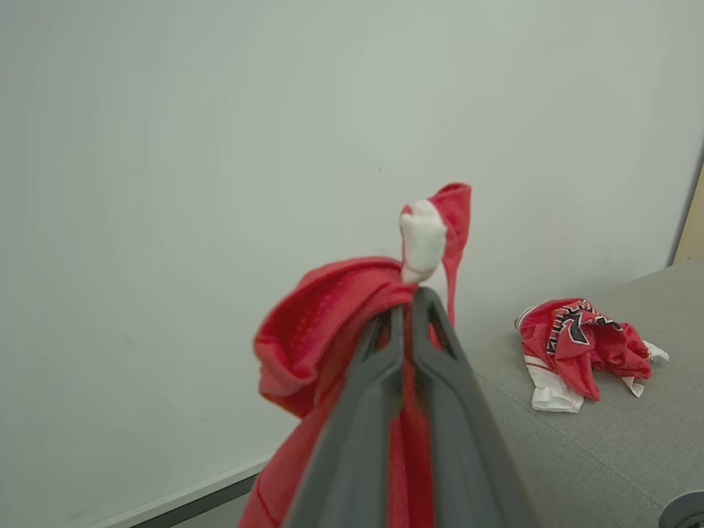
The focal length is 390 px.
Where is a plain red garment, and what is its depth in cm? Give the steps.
Location: (574, 338)
Opposite edges: (564, 382), (605, 316)
Apparent span = √((605 - 564)² + (382 - 316)²) = 78 px
True span ≈ 10.4 cm
Distance from the camera = focal length · true span / apparent span = 390 · 10.4 / 78 = 52.0 cm
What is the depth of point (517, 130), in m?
0.856
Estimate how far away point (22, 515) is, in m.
0.534
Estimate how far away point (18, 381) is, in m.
0.485
